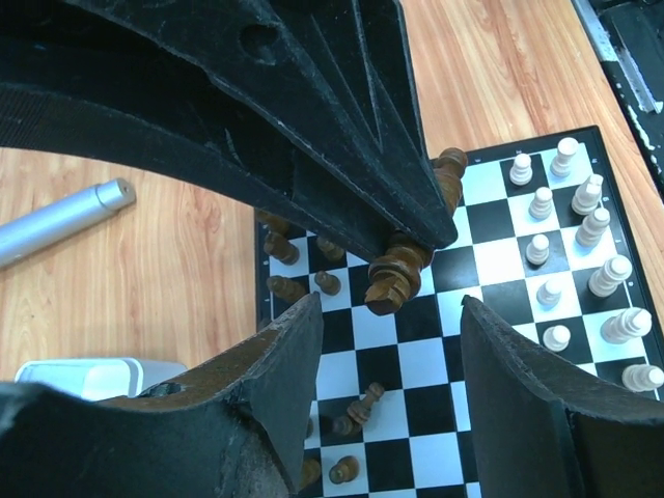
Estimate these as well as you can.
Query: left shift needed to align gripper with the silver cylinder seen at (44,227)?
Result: Yes.
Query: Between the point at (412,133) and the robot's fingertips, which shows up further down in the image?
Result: The robot's fingertips.
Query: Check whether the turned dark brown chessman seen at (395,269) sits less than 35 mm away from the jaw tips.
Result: Yes.
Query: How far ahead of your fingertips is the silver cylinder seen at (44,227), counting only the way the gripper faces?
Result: About 192 mm.
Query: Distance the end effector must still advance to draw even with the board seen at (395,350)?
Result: About 67 mm.
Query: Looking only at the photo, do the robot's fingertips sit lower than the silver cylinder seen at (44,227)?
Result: Yes.
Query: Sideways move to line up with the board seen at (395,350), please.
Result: Right by 1 mm.
